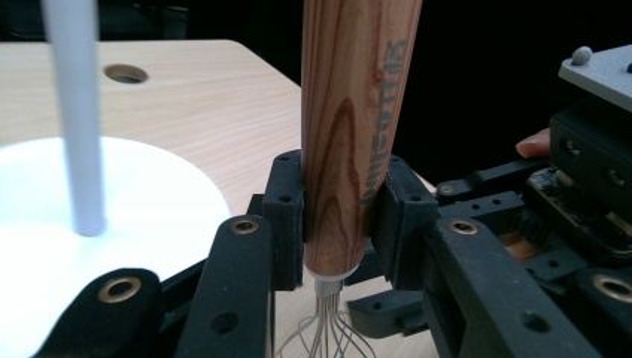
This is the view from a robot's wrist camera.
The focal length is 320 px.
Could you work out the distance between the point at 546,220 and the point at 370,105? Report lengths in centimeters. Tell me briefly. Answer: My estimate is 11.9 cm.
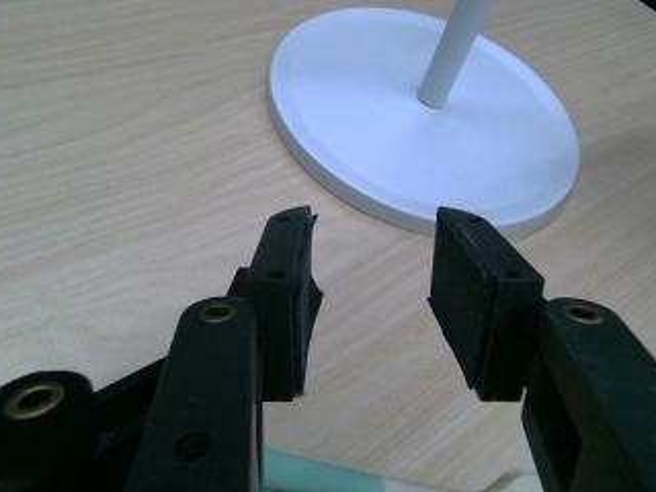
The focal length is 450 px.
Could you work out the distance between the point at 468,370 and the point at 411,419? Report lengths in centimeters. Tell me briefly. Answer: My estimate is 10.6 cm.
